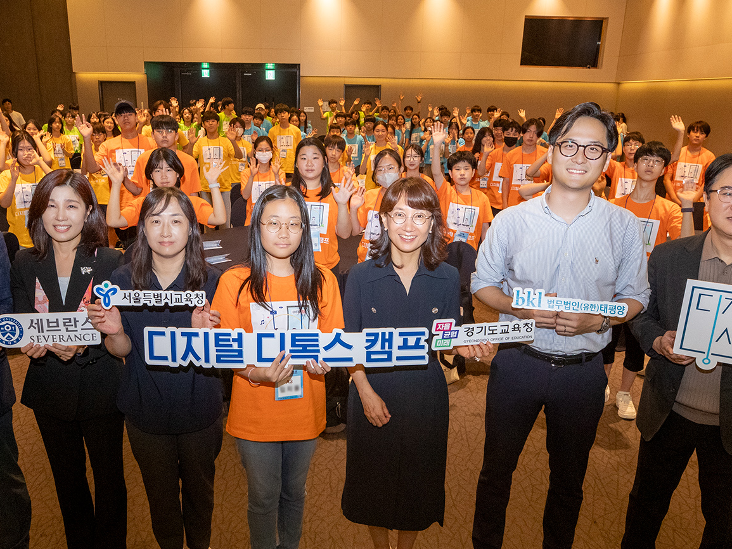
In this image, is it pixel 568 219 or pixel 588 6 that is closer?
pixel 568 219

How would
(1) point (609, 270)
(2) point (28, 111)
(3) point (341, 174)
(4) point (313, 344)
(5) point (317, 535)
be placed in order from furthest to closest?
(2) point (28, 111)
(3) point (341, 174)
(5) point (317, 535)
(1) point (609, 270)
(4) point (313, 344)

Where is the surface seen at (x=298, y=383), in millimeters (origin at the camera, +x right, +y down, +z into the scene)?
(-254, 405, 1980)

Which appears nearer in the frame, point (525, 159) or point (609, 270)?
point (609, 270)

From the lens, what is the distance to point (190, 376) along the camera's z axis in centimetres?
204

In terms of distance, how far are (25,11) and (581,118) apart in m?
17.4

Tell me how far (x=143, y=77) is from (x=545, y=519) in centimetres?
1584

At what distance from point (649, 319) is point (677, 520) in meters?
1.52

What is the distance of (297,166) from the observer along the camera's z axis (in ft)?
12.7

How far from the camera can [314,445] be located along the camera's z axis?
7.06ft

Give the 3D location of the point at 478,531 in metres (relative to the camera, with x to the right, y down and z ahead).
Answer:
(0.49, 1.15, 2.44)

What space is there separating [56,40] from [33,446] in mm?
15308

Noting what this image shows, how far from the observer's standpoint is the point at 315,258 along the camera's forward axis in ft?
11.9

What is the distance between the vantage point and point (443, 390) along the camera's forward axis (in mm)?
2226

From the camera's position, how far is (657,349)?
7.03 feet

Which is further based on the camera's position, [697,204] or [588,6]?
[588,6]

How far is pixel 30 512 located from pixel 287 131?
6.70 m

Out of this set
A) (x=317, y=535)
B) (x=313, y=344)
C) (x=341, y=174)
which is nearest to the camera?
(x=313, y=344)

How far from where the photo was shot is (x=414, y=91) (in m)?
16.3

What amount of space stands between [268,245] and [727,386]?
177 cm

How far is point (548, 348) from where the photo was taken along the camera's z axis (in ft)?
7.27

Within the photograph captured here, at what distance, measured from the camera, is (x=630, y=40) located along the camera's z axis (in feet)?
51.4

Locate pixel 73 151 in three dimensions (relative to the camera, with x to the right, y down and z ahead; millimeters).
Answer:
(-5201, -2173, 9312)
